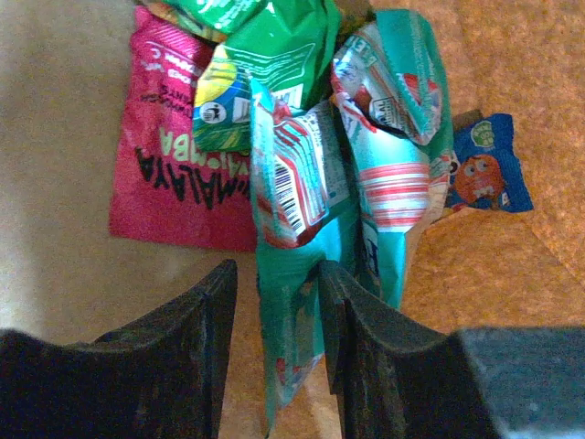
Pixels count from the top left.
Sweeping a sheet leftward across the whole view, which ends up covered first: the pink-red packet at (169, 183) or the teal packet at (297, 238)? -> the teal packet
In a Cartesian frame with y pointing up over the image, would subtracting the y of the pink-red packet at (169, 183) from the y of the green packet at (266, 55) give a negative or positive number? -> positive
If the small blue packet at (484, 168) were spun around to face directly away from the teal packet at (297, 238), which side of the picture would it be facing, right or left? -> right
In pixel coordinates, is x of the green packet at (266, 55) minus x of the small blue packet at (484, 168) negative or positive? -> negative
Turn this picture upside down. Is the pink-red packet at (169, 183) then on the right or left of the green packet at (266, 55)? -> right
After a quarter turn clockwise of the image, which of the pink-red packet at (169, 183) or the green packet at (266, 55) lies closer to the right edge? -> the green packet
